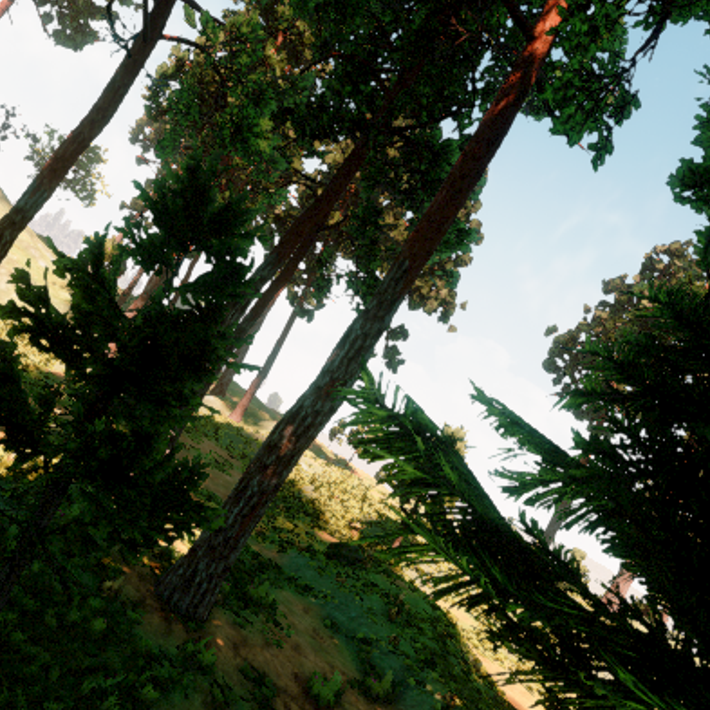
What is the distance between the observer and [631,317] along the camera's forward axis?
39427 mm

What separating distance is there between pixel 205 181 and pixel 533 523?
16.5ft

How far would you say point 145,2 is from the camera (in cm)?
1123

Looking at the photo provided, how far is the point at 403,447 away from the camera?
2.47 metres

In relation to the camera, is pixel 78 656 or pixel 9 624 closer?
pixel 9 624

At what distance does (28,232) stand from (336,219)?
107 feet

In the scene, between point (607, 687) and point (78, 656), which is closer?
point (607, 687)

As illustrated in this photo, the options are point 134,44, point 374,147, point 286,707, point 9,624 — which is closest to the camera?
point 9,624

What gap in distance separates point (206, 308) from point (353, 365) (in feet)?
19.6

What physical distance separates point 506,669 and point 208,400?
83.9 feet

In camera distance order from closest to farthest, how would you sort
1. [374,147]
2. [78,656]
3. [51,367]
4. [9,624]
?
[9,624] < [78,656] < [374,147] < [51,367]

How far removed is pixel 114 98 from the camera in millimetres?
12447

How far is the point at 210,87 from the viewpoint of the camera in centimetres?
3146

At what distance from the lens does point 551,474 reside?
2.59 metres

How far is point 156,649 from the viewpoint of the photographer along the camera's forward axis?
8547 millimetres

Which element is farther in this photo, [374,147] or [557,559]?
[374,147]

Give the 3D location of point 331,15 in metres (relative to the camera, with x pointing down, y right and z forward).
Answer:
(-9.09, -0.71, 15.59)

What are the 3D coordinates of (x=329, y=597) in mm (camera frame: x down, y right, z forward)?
(6717, -779, 15980)

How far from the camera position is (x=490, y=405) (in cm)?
327

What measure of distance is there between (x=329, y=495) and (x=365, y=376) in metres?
27.9

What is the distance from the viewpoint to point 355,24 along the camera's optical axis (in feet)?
49.3

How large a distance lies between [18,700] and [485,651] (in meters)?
19.3

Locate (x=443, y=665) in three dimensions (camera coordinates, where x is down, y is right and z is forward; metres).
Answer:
(7.63, 2.09, 14.41)
